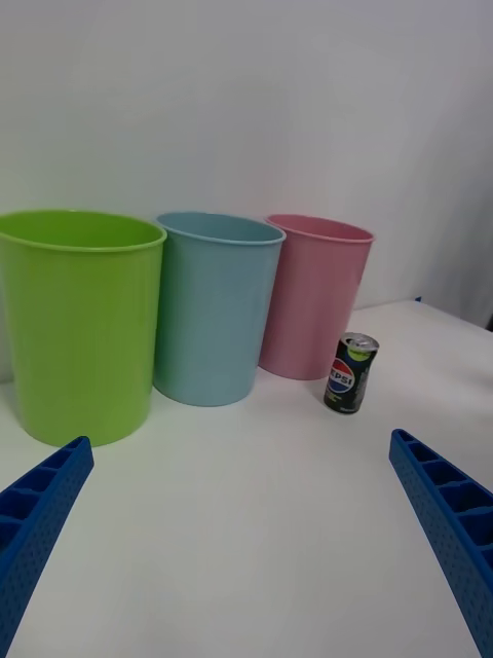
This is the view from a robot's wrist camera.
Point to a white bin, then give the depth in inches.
No white bin in view, so I can't say.
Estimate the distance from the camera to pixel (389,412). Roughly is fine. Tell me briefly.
Maybe 22 inches.
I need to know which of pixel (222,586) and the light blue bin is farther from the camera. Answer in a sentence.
The light blue bin is deeper.
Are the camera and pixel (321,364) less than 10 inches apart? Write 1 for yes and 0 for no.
0
